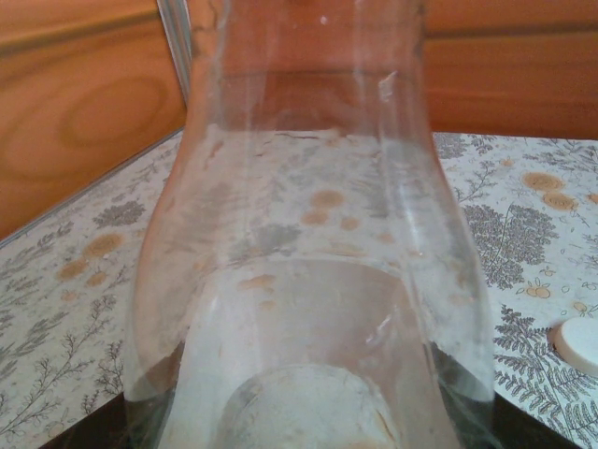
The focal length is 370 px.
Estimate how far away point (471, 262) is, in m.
0.310
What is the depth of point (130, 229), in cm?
41.0
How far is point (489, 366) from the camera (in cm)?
23.3
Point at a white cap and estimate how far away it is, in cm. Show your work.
Pixel: (579, 346)
Edges: (572, 318), (572, 367)
Size in the image = 367 - 318 = 49 px
Physical size ~ 3.3 cm
Distance = focal length * physical size / size in the image = 370 * 3.3 / 49 = 24.9 cm
